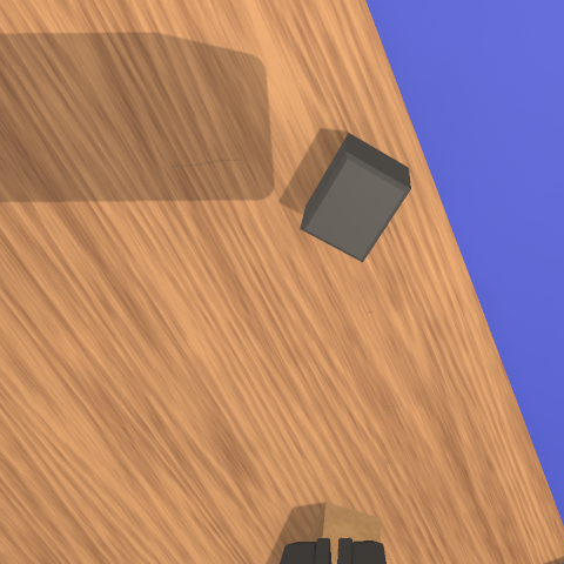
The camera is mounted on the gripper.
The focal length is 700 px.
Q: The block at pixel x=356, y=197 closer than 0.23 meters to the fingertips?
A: Yes.
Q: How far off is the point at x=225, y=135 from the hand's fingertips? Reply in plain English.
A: Right now, the point at x=225, y=135 is 0.152 meters from the gripper tips.
